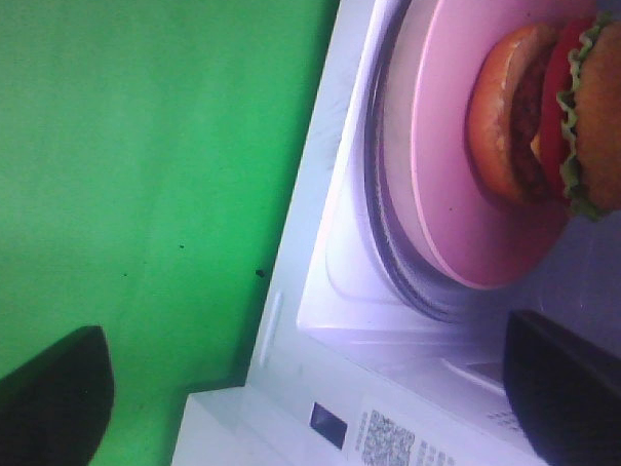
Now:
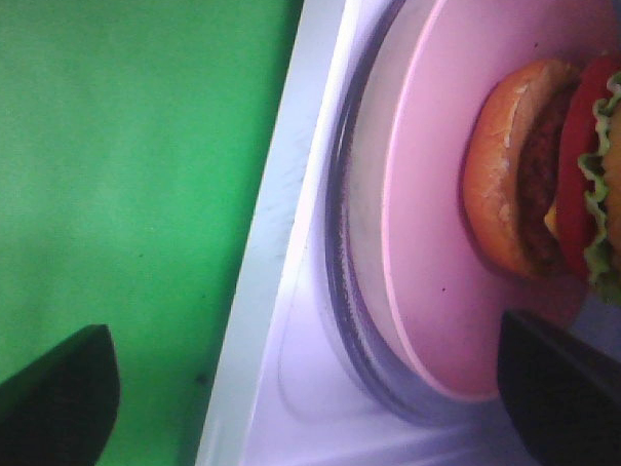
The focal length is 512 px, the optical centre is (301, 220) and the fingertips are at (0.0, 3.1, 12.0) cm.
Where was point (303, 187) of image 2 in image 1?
[348, 115]
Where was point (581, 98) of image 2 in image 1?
[560, 49]
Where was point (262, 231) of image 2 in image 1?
[314, 150]
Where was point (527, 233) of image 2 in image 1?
[517, 160]
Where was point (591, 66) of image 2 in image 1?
[568, 26]
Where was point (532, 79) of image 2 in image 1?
[523, 37]
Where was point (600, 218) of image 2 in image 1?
[572, 140]
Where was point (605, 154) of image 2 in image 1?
[576, 90]
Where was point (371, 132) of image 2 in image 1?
[403, 66]
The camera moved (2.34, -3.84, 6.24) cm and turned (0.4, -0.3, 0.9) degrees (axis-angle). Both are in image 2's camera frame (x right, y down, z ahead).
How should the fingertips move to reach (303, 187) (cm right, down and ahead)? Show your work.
Same point in image 1: (348, 115)
Lens distortion: small
Without the rotation = (348, 115) rotated by (-0.4, 0.3, -0.9) degrees = (349, 118)
Shift in y = 118 − 187 = -69 px
Pixels from centre = 118 − 220 = -102 px
Depth = (focal length × move down − pixels from centre × move ahead) ÷ shift = (512 × (-3.84) − (-102) × 6.24) ÷ (-69) = (-1966.08 − (-636.48)) ÷ (-69) = -1329.6 ÷ (-69) = 19.3 cm
Right of the camera = (x − centre x) × depth ÷ focal length = (303 − 301) × 19.3 ÷ 512 = 0.1 cm
Down from the camera = (y − centre y) × depth ÷ focal length = (187 − 220) × 19.3 ÷ 512 = -1.2 cm
From the fingertips = (right, down, depth) − fingertips = (0.1, -1.2, 19.3) − (0.0, 3.1, 12.0) = (0.1, -4.3, 7.3) cm
Between the fingers? no
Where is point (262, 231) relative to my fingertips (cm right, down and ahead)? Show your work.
Same point in image 1: (314, 150)
Lens distortion: small
Without the rotation = (314, 150) rotated by (-0.4, 0.3, -0.9) degrees = (316, 153)
Shift in y = 153 − 231 = -78 px
Pixels from centre = 153 − 220 = -67 px
Depth = (focal length × move down − pixels from centre × move ahead) ÷ shift = (512 × (-3.84) − (-67) × 6.24) ÷ (-78) = (-1966.08 − (-418.08)) ÷ (-78) = -1548 ÷ (-78) = 19.8 cm
Right of the camera = (x − centre x) × depth ÷ focal length = (262 − 301) × 19.8 ÷ 512 = -1.5 cm
Down from the camera = (y − centre y) × depth ÷ focal length = (231 − 220) × 19.8 ÷ 512 = 0.4 cm
From the fingertips = (right, down, depth) − fingertips = (-1.5, 0.4, 19.8) − (0.0, 3.1, 12.0) = (-1.5, -2.7, 7.8) cm
Between the fingers? no
